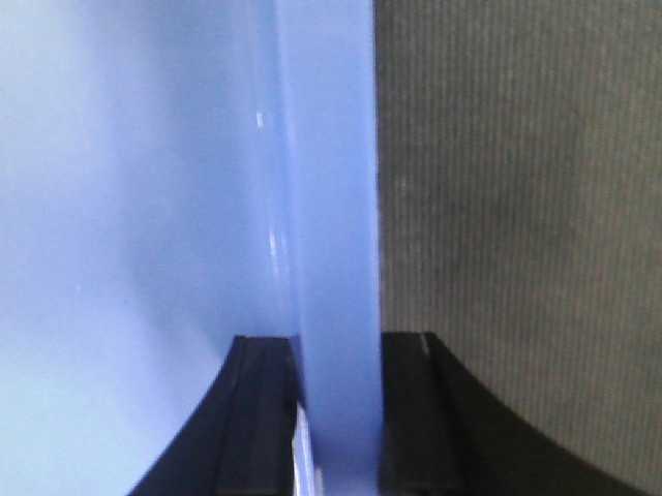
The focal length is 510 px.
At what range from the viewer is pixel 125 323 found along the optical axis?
0.120 m

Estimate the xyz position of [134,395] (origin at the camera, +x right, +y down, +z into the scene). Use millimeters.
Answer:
(-59, 51, 155)

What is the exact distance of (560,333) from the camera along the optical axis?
18.4cm

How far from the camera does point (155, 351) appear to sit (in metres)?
0.123

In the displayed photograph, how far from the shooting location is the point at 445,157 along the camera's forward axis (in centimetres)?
17.2

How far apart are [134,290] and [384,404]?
65 mm

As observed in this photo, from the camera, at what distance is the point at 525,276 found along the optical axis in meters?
0.180

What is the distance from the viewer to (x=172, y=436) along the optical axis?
14.1 centimetres

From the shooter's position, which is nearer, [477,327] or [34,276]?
[34,276]

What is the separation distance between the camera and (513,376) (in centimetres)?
19.1

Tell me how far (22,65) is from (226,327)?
0.226 feet

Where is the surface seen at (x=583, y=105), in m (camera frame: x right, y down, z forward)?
(0.082, -0.040, 0.164)

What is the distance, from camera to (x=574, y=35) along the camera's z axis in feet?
0.521

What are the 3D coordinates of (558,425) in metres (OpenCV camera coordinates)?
(0.087, 0.075, 0.195)

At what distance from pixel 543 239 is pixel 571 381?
57 millimetres

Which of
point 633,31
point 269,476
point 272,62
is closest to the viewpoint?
point 269,476

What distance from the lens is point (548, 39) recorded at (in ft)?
0.525

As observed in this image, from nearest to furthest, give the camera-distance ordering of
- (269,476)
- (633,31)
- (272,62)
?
1. (269,476)
2. (272,62)
3. (633,31)

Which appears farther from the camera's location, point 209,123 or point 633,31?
point 633,31

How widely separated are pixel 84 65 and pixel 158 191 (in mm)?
29

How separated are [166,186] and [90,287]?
0.100 ft

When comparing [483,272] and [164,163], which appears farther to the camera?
[483,272]

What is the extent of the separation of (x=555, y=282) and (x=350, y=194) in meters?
0.130
